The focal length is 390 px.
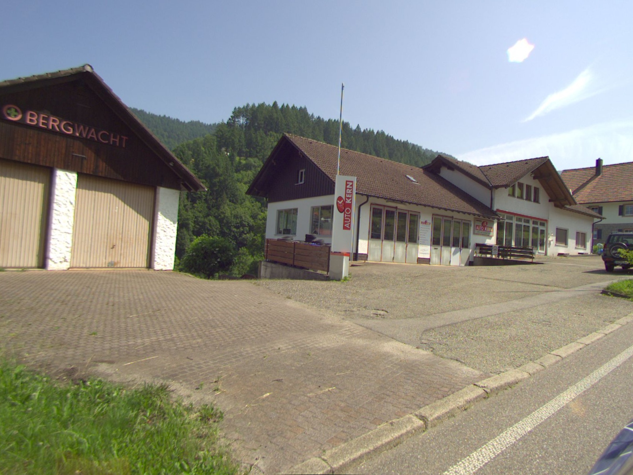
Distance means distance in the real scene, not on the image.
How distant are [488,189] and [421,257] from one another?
929 cm

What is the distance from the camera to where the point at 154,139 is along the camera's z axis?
513 inches

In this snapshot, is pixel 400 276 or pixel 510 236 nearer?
pixel 400 276

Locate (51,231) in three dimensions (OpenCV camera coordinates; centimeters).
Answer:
(-767, -16, 1146)

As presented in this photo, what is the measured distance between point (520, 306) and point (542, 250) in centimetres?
2744

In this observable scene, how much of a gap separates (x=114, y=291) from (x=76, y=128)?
20.1 feet

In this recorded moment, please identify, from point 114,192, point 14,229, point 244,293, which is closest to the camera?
point 244,293

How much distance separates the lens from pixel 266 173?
91.3 ft

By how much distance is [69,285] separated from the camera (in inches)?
347

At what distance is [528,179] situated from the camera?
101ft

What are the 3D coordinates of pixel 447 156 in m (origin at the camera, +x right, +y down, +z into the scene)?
(10.46, -6.18, 31.06)

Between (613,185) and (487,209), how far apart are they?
33763mm

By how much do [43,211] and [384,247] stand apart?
15.8m

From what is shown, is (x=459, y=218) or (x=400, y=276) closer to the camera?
(x=400, y=276)

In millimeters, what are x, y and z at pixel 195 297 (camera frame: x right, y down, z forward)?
(-2474, 1181, 8070)

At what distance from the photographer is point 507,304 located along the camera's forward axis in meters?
8.72

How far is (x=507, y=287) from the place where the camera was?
11.8 m

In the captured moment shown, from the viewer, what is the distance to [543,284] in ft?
41.0

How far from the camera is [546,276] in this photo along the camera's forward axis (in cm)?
1497

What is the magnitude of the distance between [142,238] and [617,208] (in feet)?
181

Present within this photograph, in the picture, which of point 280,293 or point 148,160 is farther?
point 148,160

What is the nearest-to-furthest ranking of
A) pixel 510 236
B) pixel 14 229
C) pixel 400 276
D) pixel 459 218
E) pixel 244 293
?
1. pixel 244 293
2. pixel 14 229
3. pixel 400 276
4. pixel 459 218
5. pixel 510 236

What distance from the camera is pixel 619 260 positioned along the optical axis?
58.1 feet
